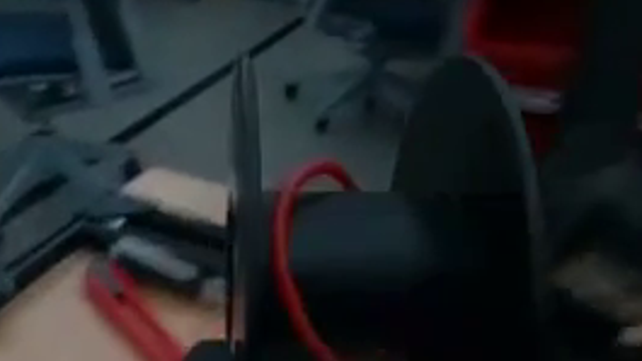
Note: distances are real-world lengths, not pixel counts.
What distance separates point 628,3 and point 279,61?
3433 millimetres

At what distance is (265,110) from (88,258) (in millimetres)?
2668

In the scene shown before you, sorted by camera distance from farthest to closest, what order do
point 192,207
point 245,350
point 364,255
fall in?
point 192,207
point 364,255
point 245,350

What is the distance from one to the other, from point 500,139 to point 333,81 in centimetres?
357.7

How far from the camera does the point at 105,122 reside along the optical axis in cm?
298.9

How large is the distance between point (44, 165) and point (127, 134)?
0.651m

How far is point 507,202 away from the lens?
0.124m

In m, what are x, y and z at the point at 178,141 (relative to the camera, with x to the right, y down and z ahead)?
(-0.538, -0.145, 2.905)

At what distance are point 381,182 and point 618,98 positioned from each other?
89.58 inches

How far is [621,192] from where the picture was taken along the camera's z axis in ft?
0.703

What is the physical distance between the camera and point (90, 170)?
2.333 m

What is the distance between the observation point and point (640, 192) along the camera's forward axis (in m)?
0.218

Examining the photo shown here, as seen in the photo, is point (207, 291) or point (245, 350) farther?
point (207, 291)

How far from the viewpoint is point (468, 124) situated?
0.138 meters

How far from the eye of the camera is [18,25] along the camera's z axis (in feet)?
6.990

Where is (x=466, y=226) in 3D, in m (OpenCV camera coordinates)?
(0.022, 0.008, 0.131)

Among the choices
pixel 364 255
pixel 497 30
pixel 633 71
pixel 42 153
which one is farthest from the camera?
pixel 42 153

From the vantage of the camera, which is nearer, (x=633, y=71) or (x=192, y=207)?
(x=633, y=71)

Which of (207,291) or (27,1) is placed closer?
(207,291)

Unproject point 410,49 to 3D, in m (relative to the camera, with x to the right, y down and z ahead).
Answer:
(0.320, -0.489, 3.131)

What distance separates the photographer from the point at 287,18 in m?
4.752

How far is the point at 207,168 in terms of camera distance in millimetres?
2708

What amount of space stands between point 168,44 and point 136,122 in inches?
42.26
